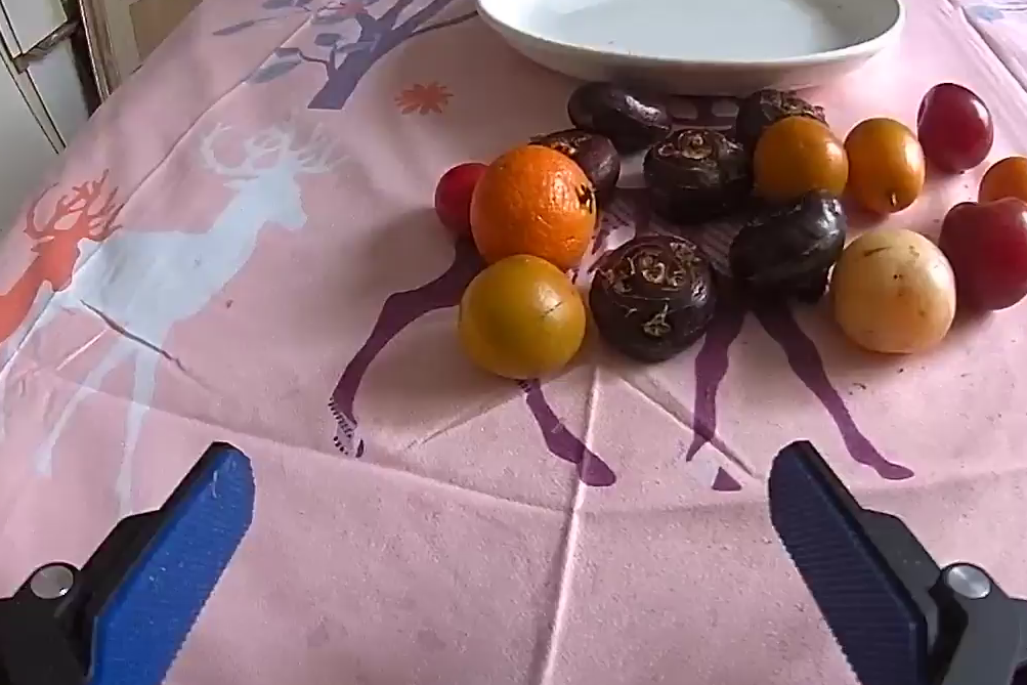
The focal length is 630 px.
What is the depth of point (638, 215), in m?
0.243
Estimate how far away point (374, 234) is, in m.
0.258
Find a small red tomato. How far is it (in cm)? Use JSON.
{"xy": [453, 199], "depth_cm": 23.5}
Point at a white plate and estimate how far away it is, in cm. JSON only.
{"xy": [674, 9], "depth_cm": 36.9}
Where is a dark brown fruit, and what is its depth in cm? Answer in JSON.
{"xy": [787, 250], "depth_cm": 17.9}
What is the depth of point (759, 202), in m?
0.234
